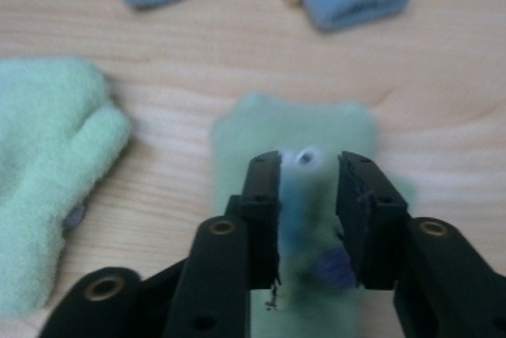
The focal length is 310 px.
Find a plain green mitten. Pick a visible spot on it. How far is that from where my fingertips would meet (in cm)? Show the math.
Where the fingertips would meet: pixel (303, 183), depth: about 11.2 cm
Plain green mitten: pixel (51, 125), depth: about 13.3 cm
Forward = object depth - fingertip depth = 13.3 - 11.2 = 2.1 cm
Right of the fingertips: about -10.6 cm
Down from the fingertips: about -2.3 cm
Straight-line distance = sqrt(forward^2 + right^2 + down^2) = sqrt(2.1^2 + (-10.6)^2 + (-2.3)^2) = 11.0 cm
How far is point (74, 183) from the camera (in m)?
0.129
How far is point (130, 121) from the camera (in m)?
0.142
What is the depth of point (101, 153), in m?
0.135
